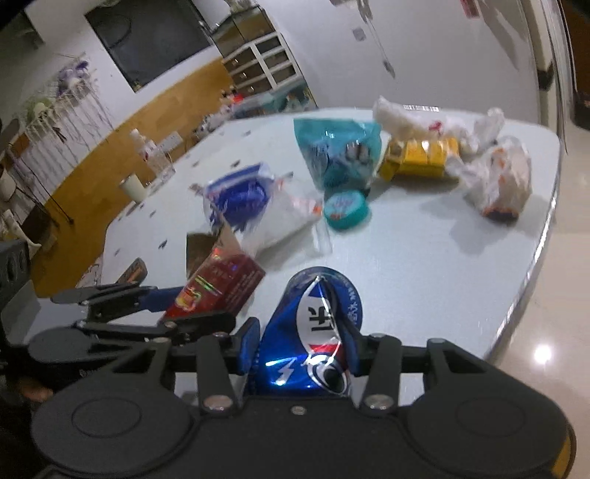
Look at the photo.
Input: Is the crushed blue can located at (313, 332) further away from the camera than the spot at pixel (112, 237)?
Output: no
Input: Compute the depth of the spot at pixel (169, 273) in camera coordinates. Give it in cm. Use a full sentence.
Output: The depth of the spot at pixel (169, 273) is 40.8 cm.
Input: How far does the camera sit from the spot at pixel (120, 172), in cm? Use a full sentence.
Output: The range from the camera to the spot at pixel (120, 172) is 133.9 cm.
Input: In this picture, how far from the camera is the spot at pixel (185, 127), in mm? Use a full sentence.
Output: From where the picture was taken, the spot at pixel (185, 127) is about 1472 mm away.
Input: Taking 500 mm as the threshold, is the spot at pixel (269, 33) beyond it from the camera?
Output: yes
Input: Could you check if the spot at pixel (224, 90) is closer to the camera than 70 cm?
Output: no
